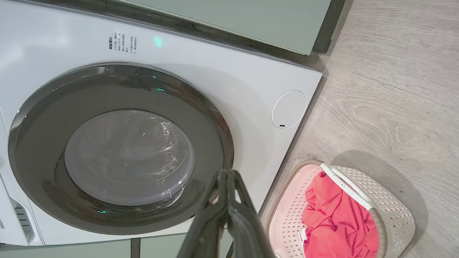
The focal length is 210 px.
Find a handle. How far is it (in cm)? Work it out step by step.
Pixel: (340, 179)
Opposite edges: (323, 163), (372, 207)
Apparent size = √((372 − 323)² + (207 − 163)²) = 66 px
Actual size ≈ 10.6 cm
Distance from the camera = focal length × actual size ÷ apparent size = 210 × 10.6 ÷ 66 = 33.7 cm
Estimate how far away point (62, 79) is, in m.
0.367
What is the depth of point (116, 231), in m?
0.594
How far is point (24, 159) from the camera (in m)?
0.417
